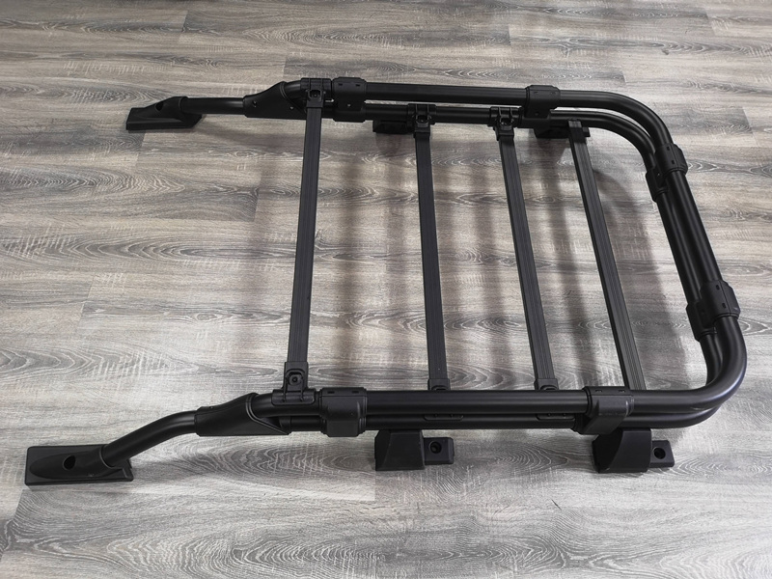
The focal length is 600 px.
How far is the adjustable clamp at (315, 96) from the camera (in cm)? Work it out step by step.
Edge pixels: (315, 77), (315, 108)
Physical size ≈ 9.0 cm
Apparent size = 108 - 77 = 31 px
Distance from the camera = focal length × physical size / apparent size = 600 × 9.0 / 31 = 174.2 cm
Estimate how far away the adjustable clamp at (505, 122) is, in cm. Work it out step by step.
Edge pixels: (499, 107), (499, 141)
Physical size ≈ 10.7 cm
Apparent size = 141 - 107 = 34 px
Distance from the camera = focal length × physical size / apparent size = 600 × 10.7 / 34 = 188.8 cm
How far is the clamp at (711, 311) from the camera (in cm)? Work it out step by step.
Edge pixels: (688, 320), (734, 294)
Physical size ≈ 13.3 cm
Apparent size = √((734 - 688)² + (320 - 294)²) = 53 px
Distance from the camera = focal length × physical size / apparent size = 600 × 13.3 / 53 = 150.6 cm
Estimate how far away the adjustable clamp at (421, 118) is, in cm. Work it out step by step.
Edge pixels: (418, 103), (415, 137)
Physical size ≈ 10.7 cm
Apparent size = √((418 - 415)² + (137 - 103)²) = 34 px
Distance from the camera = focal length × physical size / apparent size = 600 × 10.7 / 34 = 188.8 cm
